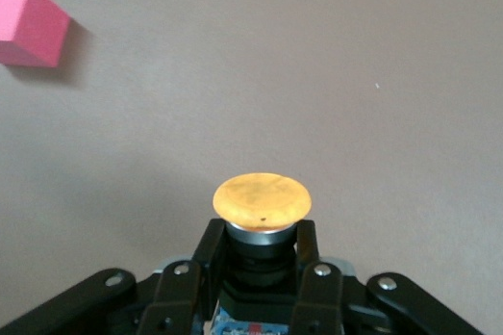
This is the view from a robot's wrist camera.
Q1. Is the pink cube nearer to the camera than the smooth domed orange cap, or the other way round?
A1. The smooth domed orange cap.

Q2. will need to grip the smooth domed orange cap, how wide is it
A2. ~3.9 cm.

